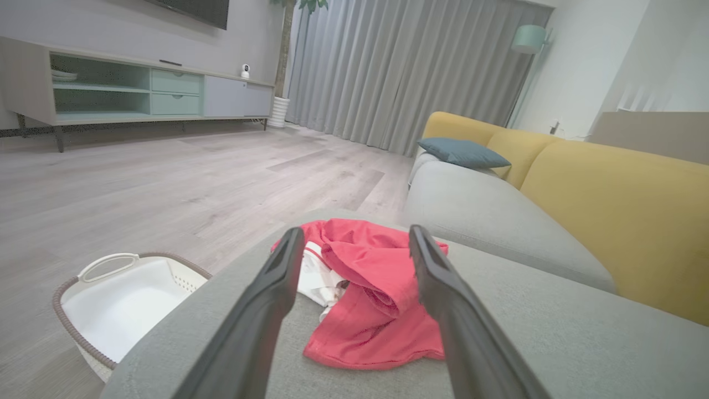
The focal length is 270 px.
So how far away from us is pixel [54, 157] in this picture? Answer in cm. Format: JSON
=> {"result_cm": 124}
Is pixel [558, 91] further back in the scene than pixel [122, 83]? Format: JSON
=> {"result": true}
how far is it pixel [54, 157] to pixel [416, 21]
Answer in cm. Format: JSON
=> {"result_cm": 366}
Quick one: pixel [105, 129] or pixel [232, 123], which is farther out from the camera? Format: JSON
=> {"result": "pixel [232, 123]"}
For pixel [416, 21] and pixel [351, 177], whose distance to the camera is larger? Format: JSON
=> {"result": "pixel [416, 21]"}
